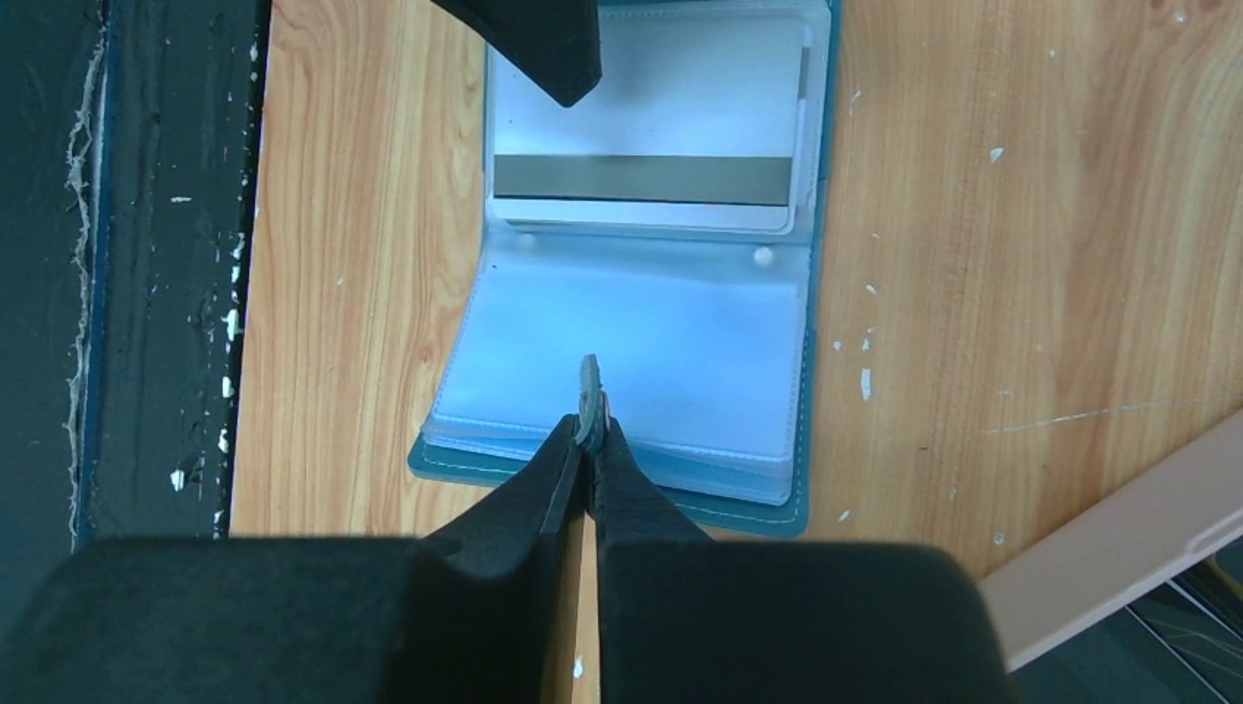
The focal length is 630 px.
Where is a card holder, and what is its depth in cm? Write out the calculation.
Location: (654, 191)
Opposite edges: (483, 250), (816, 268)
Span in pixels = √((816 − 483)² + (268 − 250)²) = 333 px
True span ≈ 9.8 cm
Depth = focal length × true span ÷ span in pixels = 630 × 9.8 ÷ 333 = 18.5 cm
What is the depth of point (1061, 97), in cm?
16.4
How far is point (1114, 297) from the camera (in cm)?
16.2
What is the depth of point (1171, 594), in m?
0.140
